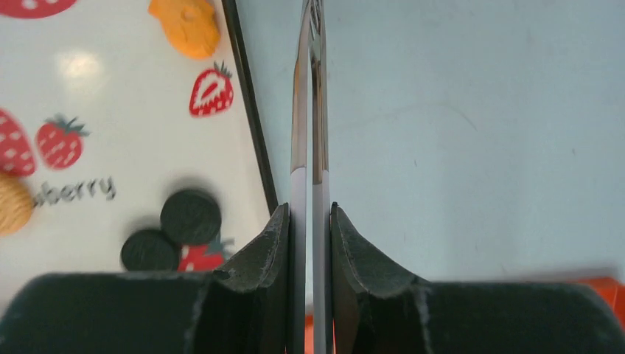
In the camera view, which way is the black cookie at pixel <189, 213> from the golden round cookie at pixel <16, 199>: left or right?
Options: right | left
right
The black cookie at pixel <189, 213> wider than 100 mm?
Options: No | Yes
No
